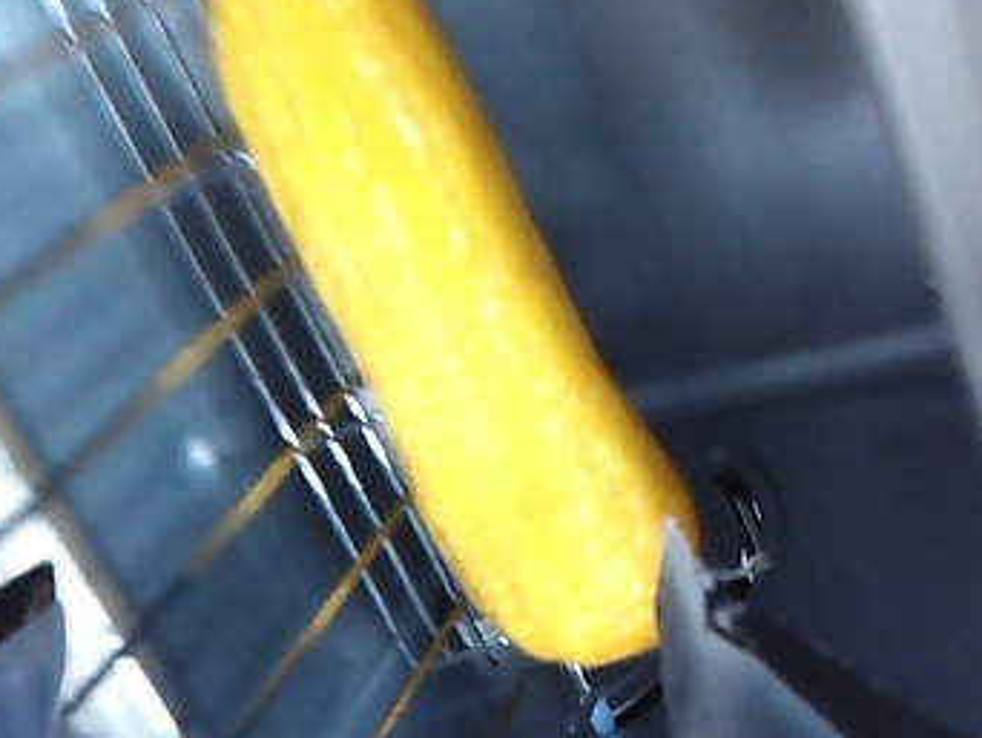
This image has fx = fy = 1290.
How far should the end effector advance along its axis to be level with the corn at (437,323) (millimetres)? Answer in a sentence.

The approach depth from the fingertips to the corn at (437,323) is about 73 millimetres.

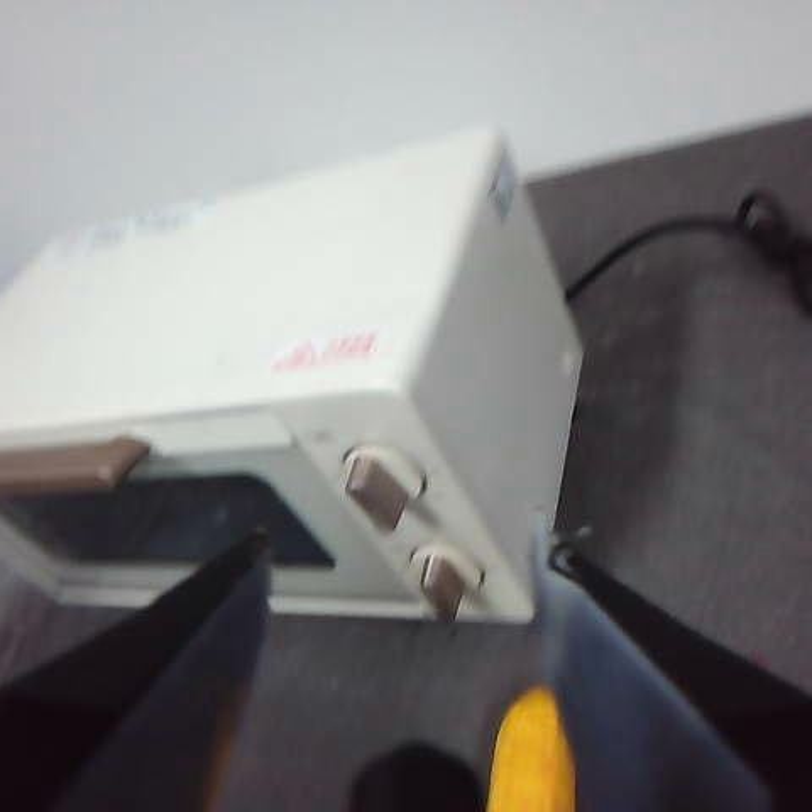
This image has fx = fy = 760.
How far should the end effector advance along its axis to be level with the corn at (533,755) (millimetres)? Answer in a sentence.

The approach depth from the fingertips to the corn at (533,755) is about 145 millimetres.

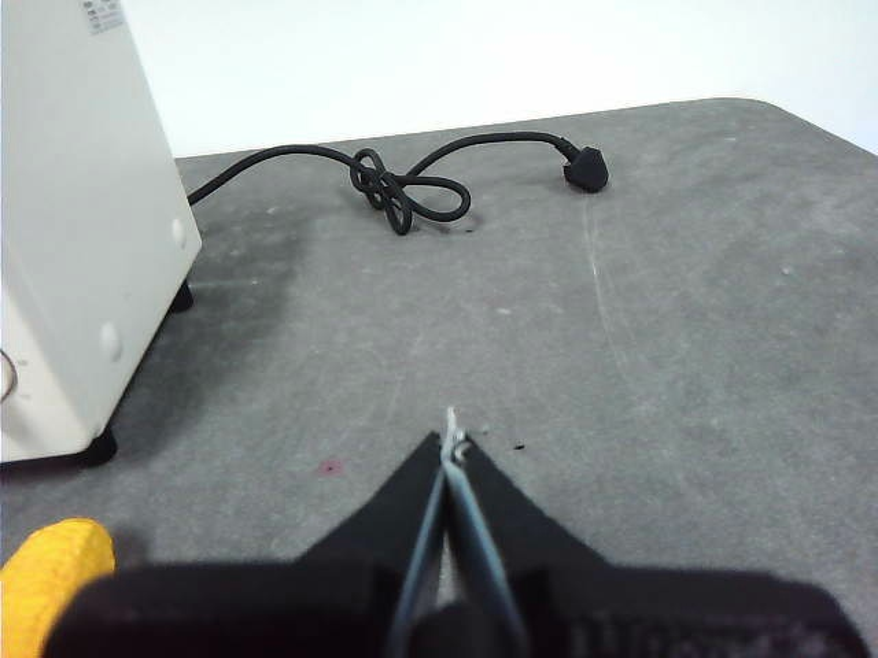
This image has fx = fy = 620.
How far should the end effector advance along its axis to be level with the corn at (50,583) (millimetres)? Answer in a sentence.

The approach depth from the fingertips to the corn at (50,583) is about 51 millimetres.

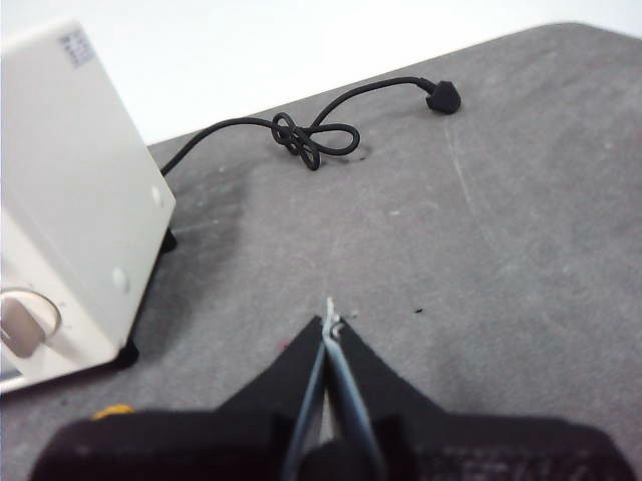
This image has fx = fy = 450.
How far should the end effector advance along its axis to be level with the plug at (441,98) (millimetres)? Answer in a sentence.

The approach depth from the fingertips to the plug at (441,98) is about 418 millimetres.

